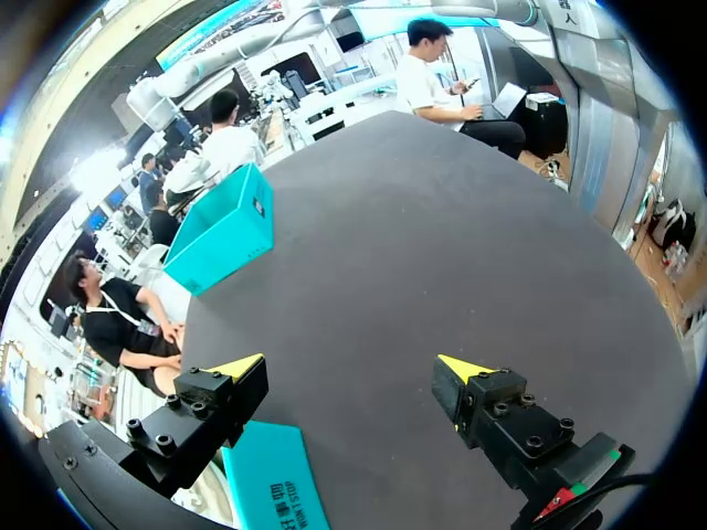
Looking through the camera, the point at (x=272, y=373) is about 14 in away.
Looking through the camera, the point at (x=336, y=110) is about 133 in away.
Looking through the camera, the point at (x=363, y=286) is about 15 in away.
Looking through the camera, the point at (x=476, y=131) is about 38 in away.
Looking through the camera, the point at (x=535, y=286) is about 10 in away.
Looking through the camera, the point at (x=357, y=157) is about 27 in away.
